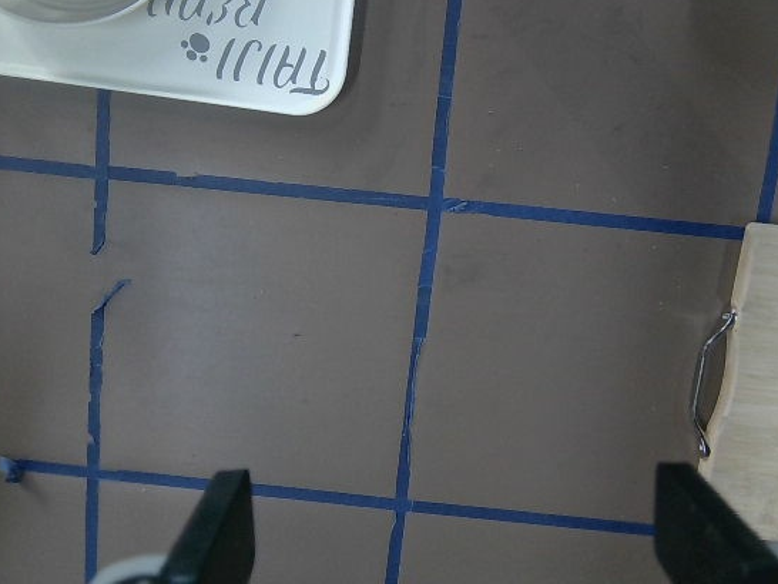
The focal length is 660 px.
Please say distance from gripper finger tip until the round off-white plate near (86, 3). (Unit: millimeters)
Close to 447 millimeters.
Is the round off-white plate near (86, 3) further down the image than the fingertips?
No.
